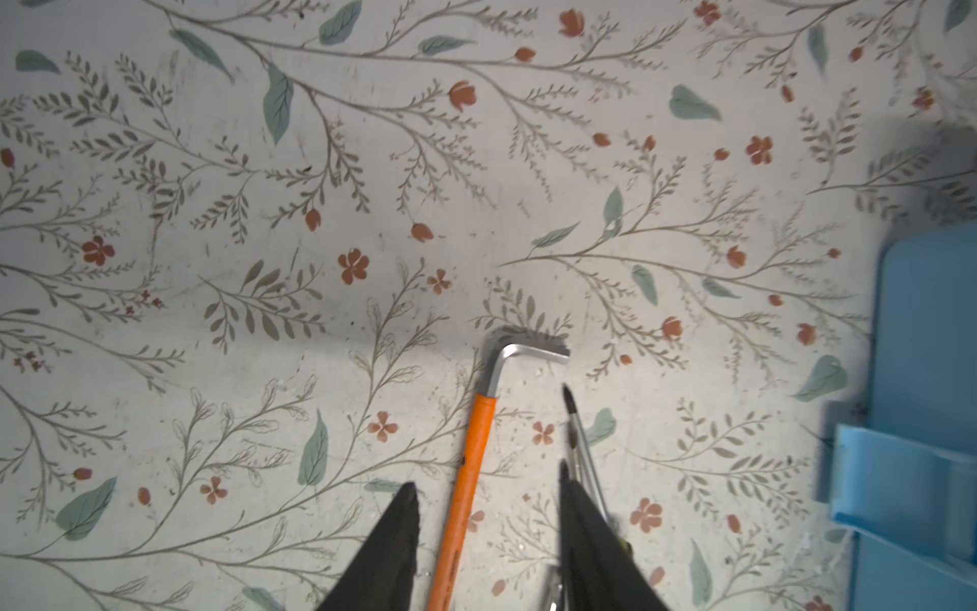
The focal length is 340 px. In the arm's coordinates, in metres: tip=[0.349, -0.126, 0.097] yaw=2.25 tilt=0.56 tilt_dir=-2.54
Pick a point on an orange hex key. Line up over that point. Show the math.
Orange hex key: at (479, 423)
Spot straight below the gripper: (478, 432)
Gap right in the image ~ 0.000 m
Gap up in the image ~ 0.004 m
Image right, in the arm's axes = (cos(yaw), sin(yaw)) = (cos(2.25), sin(2.25)) = (-0.628, 0.778)
Image up, in the arm's axes = (-sin(yaw), cos(yaw)) = (-0.778, -0.628)
Move = gap right * image right + gap up * image up = 0.000 * (-0.628, 0.778) + 0.004 * (-0.778, -0.628) = (-0.003, -0.003) m
Target = tip + move = (0.349, -0.126) + (-0.003, -0.003) = (0.346, -0.129) m
Length of the move = sqrt((-0.003)**2 + (-0.003)**2) = 0.004 m
Lined up already (within 0.02 m)? 0.004 < 0.02, so yes
